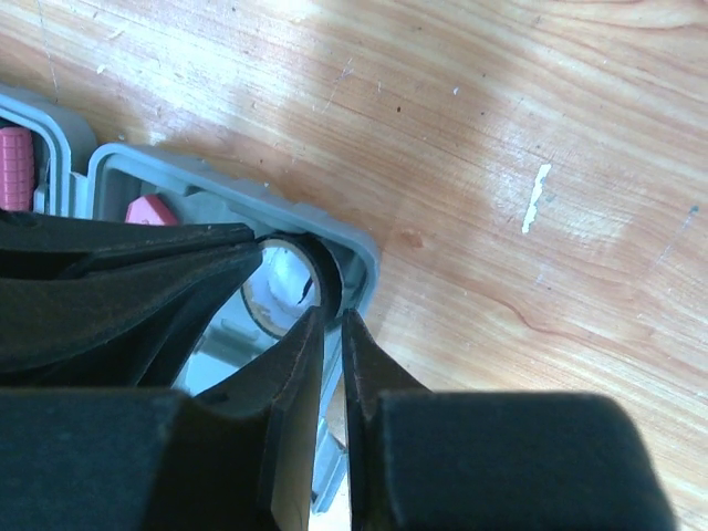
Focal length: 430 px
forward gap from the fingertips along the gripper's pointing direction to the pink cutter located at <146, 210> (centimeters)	5.2
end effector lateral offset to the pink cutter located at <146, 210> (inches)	3.1 left
